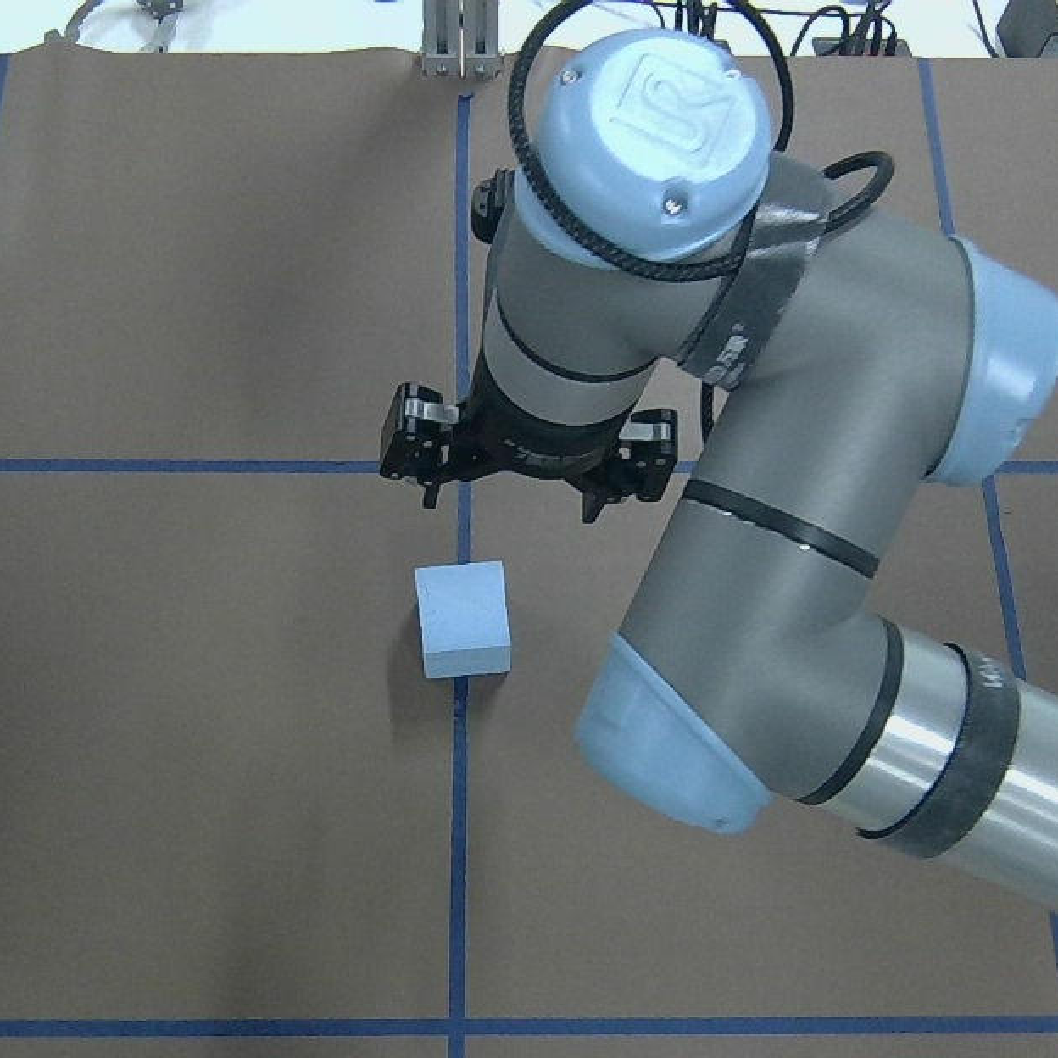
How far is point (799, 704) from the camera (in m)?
0.41
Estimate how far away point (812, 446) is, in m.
0.40
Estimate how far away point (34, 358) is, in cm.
93.0
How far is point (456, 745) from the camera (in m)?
0.82
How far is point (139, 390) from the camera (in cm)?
92.3
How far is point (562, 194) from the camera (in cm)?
37.7
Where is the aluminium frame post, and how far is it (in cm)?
(460, 38), 99.2 cm
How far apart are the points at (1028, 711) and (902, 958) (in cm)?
41.4
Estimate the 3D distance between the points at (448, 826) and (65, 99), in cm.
70.0
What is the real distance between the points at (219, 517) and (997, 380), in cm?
61.7
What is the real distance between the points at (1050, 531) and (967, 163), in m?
0.34
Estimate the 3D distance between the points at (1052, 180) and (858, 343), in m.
0.75
